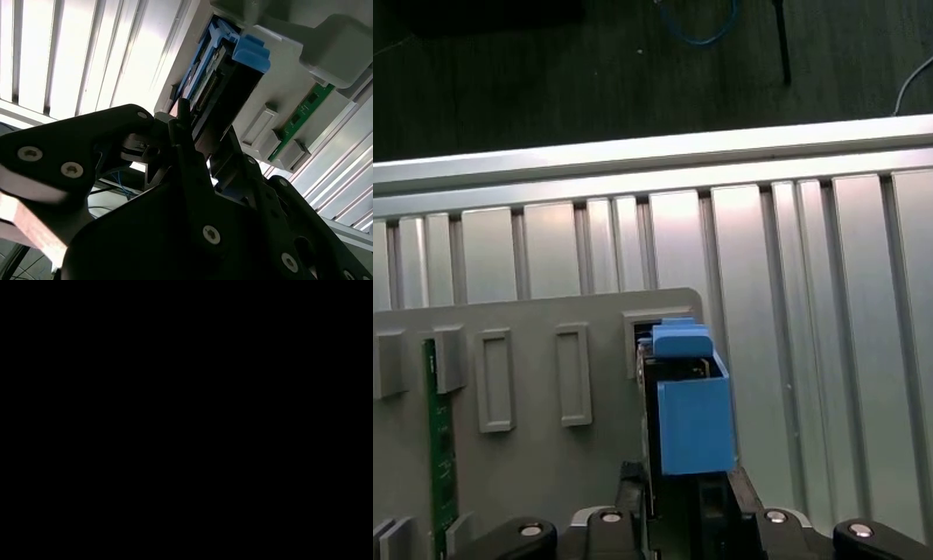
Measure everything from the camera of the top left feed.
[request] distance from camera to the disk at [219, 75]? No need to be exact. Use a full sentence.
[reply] The disk at [219, 75] appears at a camera distance of 11 cm.
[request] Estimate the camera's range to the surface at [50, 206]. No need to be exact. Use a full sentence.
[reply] The surface at [50, 206] has a depth from the camera of 7 cm.
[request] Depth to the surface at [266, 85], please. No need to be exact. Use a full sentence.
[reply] The camera is separated from the surface at [266, 85] by 26 cm.
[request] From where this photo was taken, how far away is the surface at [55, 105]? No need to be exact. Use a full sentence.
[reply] The distance from the camera to the surface at [55, 105] is 30 cm.
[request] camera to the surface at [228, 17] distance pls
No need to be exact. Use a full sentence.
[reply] The camera sees the surface at [228, 17] at a depth of 22 cm.
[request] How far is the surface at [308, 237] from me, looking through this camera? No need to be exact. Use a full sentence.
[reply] The distance from the camera to the surface at [308, 237] is 9 cm.
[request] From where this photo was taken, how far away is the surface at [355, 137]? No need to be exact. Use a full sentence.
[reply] Relative to the camera, the surface at [355, 137] sits at a depth of 30 cm.
